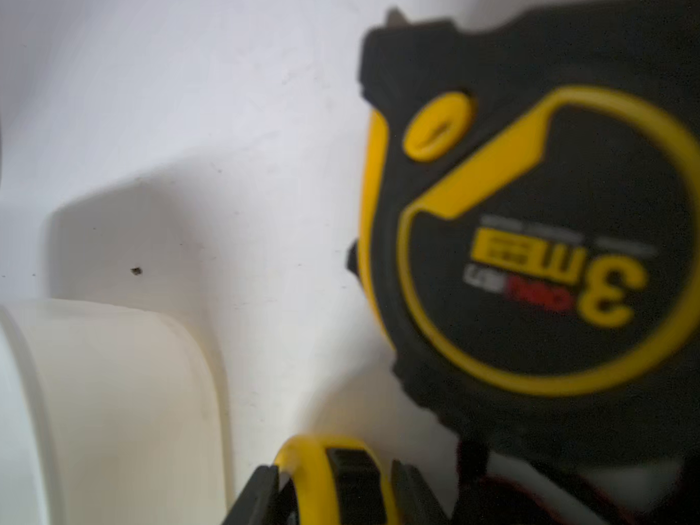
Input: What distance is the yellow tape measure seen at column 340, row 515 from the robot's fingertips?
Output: 1.4 centimeters.
